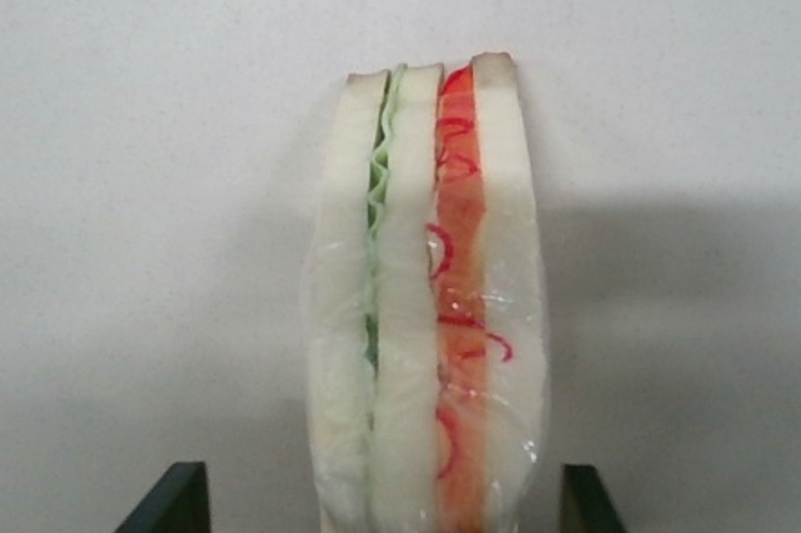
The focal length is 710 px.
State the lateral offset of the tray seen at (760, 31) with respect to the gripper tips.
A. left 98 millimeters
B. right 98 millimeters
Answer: B
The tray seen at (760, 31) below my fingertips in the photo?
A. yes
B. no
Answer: B
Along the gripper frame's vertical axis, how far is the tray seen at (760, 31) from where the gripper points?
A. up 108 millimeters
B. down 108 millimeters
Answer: A
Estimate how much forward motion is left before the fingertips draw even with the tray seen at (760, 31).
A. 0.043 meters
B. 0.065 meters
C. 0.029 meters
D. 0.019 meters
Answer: A
